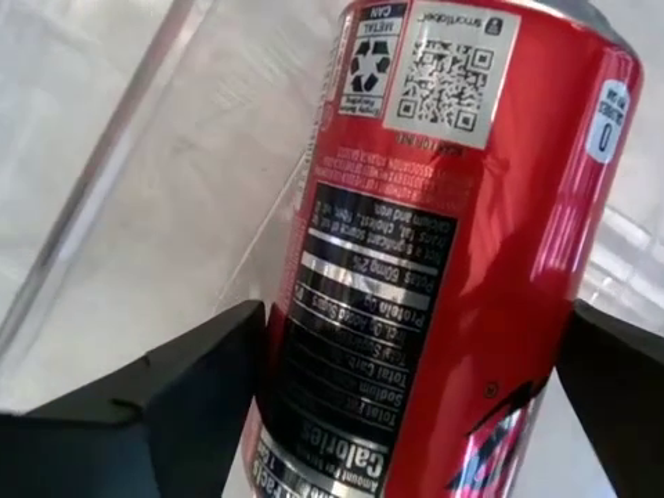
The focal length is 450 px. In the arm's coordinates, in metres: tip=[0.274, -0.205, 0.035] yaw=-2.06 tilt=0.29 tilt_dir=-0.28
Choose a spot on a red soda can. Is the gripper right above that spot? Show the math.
Red soda can: pixel (441, 237)
Spot straight below the gripper: (415, 324)
Error right in the picture ~ 0.003 m
Error up in the picture ~ 0.023 m
Picture right, in the arm's axes = (cos(yaw), sin(yaw)) = (cos(-2.06), sin(-2.06)) = (-0.470, -0.883)
Picture up, in the arm's axes = (-sin(yaw), cos(yaw)) = (0.883, -0.470)
Move = error right * picture right + error up * picture up = 0.003 * (-0.470, -0.883) + 0.023 * (0.883, -0.470) = (0.019, -0.013) m
Target = tip + move = (0.274, -0.205) + (0.019, -0.013) = (0.293, -0.218) m
Length of the move = sqrt(0.019**2 + (-0.013)**2) = 0.023 m
Lined up (within 0.02 m)? 0.023 >= 0.02, so no
